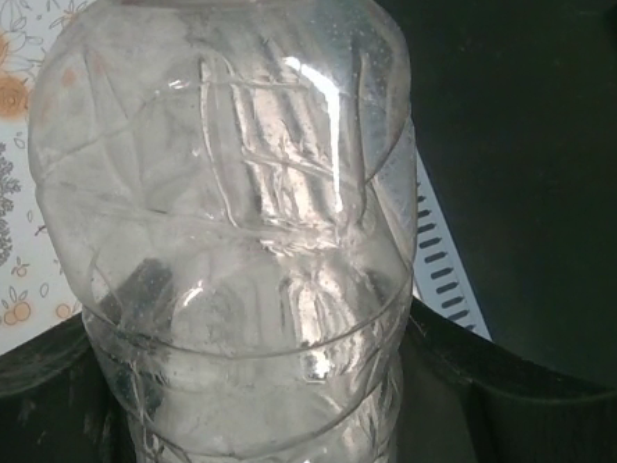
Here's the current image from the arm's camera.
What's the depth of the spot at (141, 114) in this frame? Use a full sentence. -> The spot at (141, 114) appears at a camera distance of 2.6 in.
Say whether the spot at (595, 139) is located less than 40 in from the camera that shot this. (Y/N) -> Y.
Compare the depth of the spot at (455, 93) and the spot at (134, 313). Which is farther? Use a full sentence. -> Between the spot at (455, 93) and the spot at (134, 313), the more distant from the lens is the spot at (455, 93).
